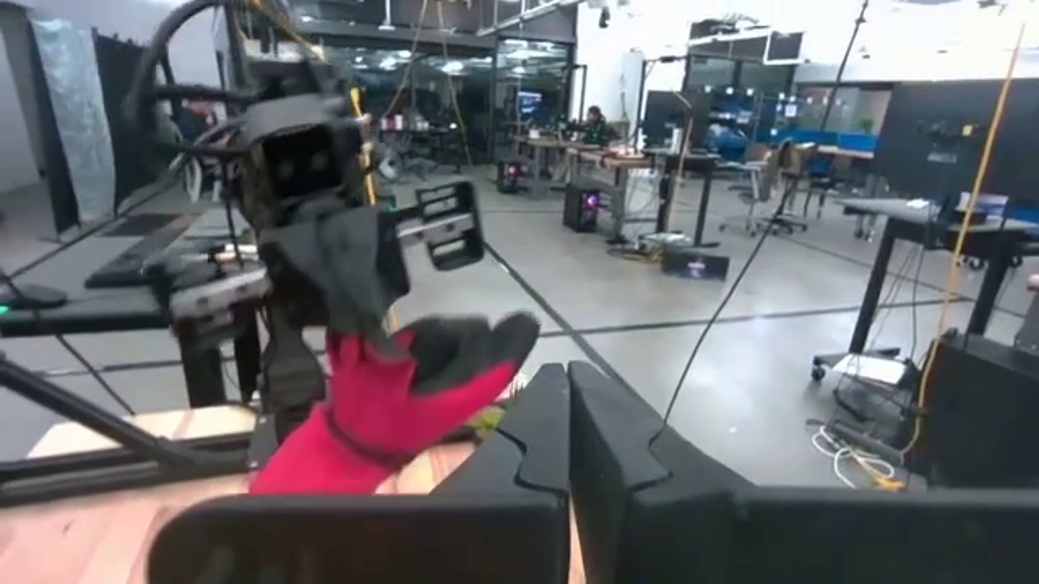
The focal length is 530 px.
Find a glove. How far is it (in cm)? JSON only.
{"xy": [406, 396], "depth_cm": 25.9}
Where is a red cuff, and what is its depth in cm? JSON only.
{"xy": [315, 468], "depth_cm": 27.7}
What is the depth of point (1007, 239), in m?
2.039
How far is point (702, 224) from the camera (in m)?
5.099
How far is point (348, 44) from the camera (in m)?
5.765
